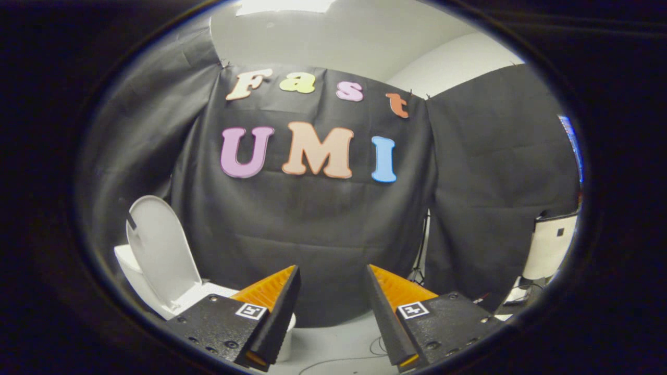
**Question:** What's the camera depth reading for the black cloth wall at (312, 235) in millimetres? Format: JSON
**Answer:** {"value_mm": 722}

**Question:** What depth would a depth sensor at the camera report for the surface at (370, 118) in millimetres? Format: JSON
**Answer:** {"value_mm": 922}

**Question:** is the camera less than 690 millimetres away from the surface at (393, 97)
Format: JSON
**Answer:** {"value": false}

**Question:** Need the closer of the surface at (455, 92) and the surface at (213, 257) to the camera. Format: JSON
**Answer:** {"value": "surface at (213, 257)"}

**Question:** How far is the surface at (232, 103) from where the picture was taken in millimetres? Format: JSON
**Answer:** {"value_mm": 715}

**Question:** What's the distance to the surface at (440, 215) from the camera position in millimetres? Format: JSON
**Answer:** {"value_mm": 853}

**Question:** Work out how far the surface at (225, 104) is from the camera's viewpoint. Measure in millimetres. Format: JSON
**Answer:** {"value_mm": 703}

